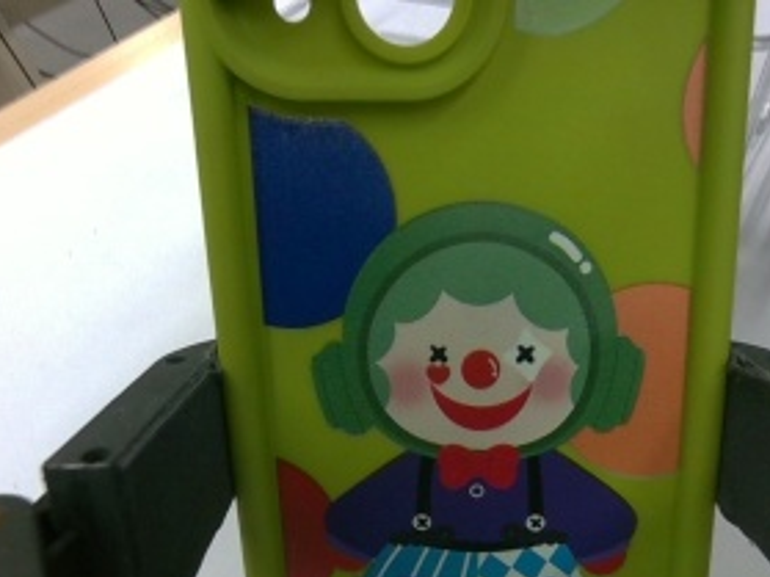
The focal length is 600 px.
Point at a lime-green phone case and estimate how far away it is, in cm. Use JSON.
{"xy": [467, 178], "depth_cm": 7.6}
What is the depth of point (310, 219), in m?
0.078
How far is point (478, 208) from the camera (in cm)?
7.7
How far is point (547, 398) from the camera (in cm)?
8.0
